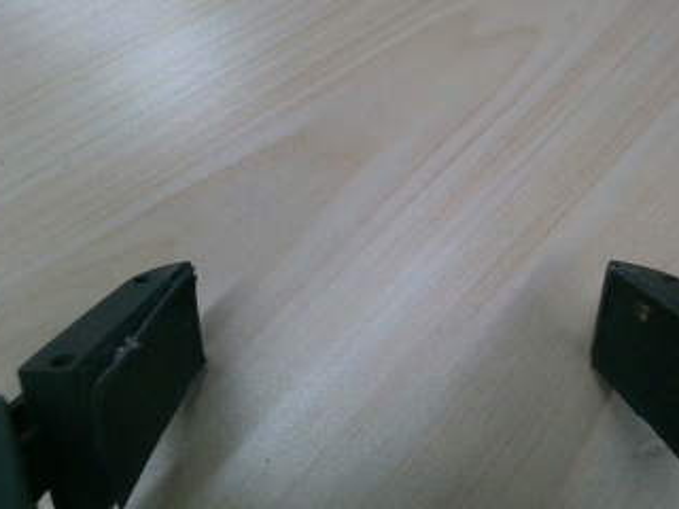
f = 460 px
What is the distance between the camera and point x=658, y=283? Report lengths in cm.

about 7.8 centimetres

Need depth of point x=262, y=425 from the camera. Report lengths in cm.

about 10.3 centimetres

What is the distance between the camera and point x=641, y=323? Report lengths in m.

about 0.078 metres

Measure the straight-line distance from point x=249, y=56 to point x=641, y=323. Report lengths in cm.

about 13.5 centimetres

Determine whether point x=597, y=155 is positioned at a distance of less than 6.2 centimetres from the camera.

no

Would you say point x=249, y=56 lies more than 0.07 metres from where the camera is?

yes

